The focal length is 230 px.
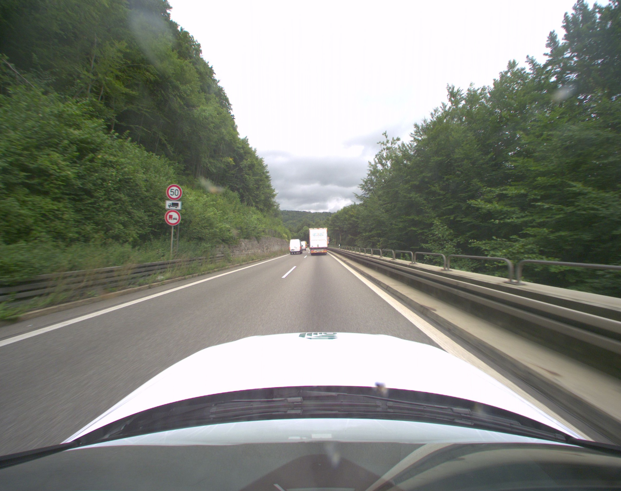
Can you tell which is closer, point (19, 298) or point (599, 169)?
point (19, 298)

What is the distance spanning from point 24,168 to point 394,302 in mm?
11321

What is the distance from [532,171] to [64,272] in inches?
692

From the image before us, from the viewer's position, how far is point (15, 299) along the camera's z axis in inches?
195

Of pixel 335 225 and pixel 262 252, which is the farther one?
pixel 335 225

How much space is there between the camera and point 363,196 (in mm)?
43467

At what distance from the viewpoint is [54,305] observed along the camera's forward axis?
5580mm

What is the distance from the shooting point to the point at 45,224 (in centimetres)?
705

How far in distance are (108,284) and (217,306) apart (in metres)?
4.16

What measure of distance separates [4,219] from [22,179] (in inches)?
52.9

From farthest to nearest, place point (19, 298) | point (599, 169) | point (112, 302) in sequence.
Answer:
1. point (599, 169)
2. point (112, 302)
3. point (19, 298)

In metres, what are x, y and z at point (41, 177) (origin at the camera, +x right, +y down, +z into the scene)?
(-8.49, -2.05, 7.23)

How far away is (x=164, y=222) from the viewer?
12.2m

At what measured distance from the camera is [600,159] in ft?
31.1

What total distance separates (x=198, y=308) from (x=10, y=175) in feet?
22.0

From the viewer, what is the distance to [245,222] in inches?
1055

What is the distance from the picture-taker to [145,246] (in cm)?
1069

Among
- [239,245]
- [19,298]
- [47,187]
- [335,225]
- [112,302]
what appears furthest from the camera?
[335,225]

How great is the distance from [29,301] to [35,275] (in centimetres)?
59

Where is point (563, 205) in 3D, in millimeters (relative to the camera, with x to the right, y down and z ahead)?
(10833, -1650, 10105)

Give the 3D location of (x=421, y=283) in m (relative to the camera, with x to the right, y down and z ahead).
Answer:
(3.11, 1.12, 6.80)

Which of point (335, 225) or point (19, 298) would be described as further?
point (335, 225)

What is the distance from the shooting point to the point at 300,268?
49.6ft
